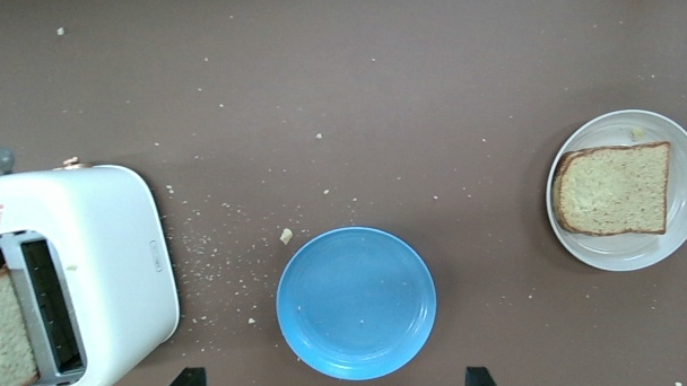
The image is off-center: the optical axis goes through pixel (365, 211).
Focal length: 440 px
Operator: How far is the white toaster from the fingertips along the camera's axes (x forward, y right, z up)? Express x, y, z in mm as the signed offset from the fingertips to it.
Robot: (233, -241, 14)
